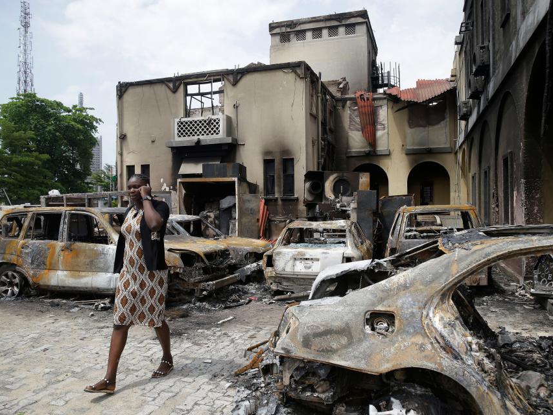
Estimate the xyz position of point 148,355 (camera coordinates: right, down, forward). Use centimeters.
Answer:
(-140, 161, 456)

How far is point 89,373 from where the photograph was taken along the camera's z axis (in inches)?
161

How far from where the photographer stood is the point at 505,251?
7.83 ft

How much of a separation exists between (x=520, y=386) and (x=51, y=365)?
4.28 metres

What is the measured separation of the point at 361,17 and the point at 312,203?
16518 millimetres

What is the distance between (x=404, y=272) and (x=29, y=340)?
487 centimetres

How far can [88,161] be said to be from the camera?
121 ft

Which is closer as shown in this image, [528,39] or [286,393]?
[286,393]

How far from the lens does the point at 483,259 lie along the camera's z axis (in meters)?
2.41

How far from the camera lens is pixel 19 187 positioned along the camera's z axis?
96.9 feet

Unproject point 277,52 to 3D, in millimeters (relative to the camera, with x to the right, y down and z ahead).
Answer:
(56, -10549, 28059)

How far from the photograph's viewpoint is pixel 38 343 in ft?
16.7

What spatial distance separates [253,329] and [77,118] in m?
36.3

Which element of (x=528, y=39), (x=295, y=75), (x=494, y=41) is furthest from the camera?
(x=295, y=75)

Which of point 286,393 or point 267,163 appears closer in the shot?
point 286,393

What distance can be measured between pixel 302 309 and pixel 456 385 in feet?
3.44

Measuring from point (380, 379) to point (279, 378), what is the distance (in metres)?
0.85

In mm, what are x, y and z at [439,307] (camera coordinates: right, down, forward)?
(973, 592, 2428)

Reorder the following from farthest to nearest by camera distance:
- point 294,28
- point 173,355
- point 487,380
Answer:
point 294,28 → point 173,355 → point 487,380

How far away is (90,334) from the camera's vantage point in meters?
5.46

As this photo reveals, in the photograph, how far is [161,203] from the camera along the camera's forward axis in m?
3.86

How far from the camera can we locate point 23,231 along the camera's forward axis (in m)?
7.66
